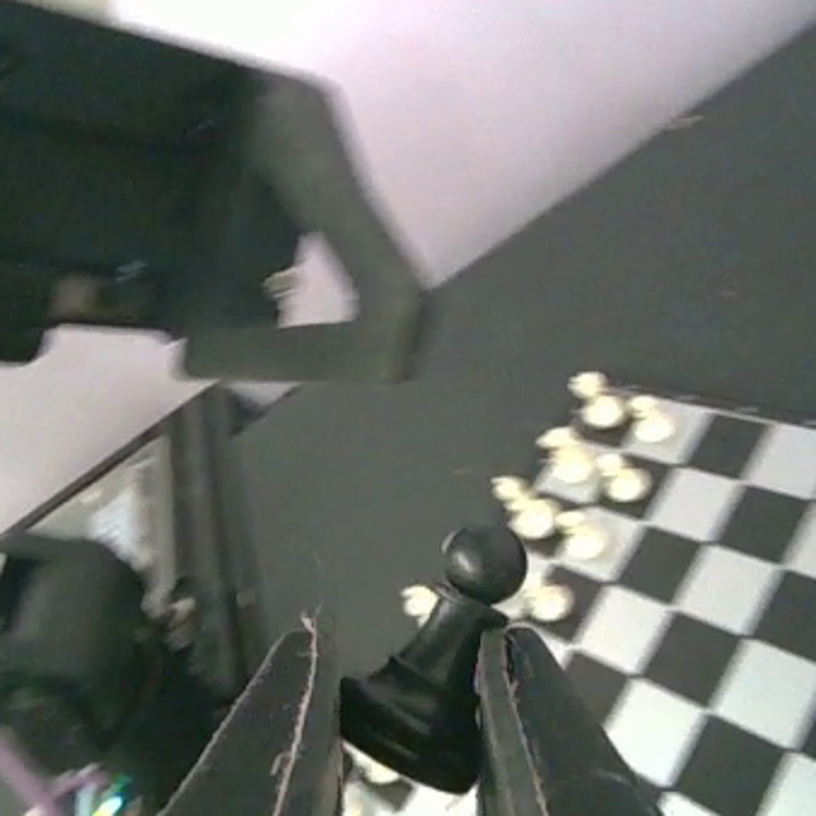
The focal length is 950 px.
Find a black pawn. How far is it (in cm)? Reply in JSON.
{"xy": [438, 667], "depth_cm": 8.9}
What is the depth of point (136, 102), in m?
0.179
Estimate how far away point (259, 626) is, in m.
0.531
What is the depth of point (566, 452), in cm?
45.2
